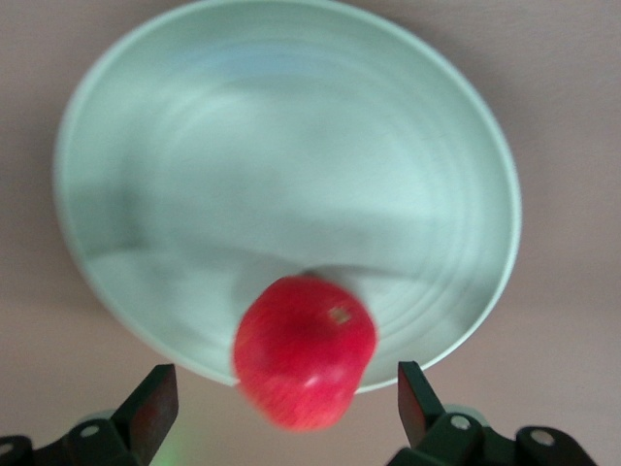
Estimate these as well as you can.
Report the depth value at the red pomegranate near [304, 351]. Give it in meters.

About 0.161 m.

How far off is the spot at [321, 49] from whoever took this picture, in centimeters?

About 15.5 cm.

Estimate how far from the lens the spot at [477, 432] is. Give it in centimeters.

About 10.0 cm.

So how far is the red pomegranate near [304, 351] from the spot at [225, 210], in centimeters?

About 8.8 cm.

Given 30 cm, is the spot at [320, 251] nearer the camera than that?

Yes.

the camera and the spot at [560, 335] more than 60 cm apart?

No.

